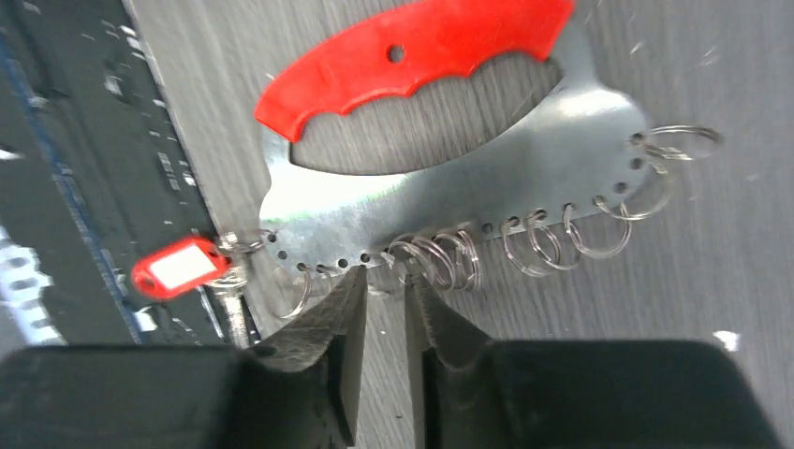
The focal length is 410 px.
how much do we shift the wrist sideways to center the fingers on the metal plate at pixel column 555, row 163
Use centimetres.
Roughly 6.2 cm right for the metal plate at pixel column 555, row 163.
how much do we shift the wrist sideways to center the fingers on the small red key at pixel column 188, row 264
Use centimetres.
Roughly 8.7 cm left for the small red key at pixel column 188, row 264.
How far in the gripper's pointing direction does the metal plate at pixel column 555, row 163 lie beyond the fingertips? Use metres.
Around 0.029 m forward.
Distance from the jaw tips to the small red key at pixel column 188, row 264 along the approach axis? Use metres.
The small red key at pixel column 188, row 264 is 0.021 m ahead.
